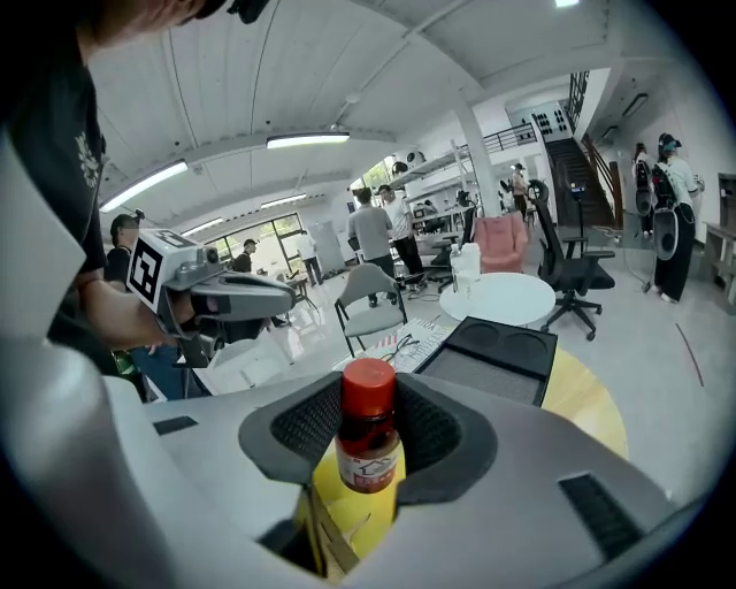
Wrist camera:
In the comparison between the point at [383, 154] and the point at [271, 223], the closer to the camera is the point at [383, 154].
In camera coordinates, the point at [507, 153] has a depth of 4.86 m.
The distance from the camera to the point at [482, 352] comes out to 0.28 m.
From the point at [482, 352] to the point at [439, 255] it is 2.16 m.
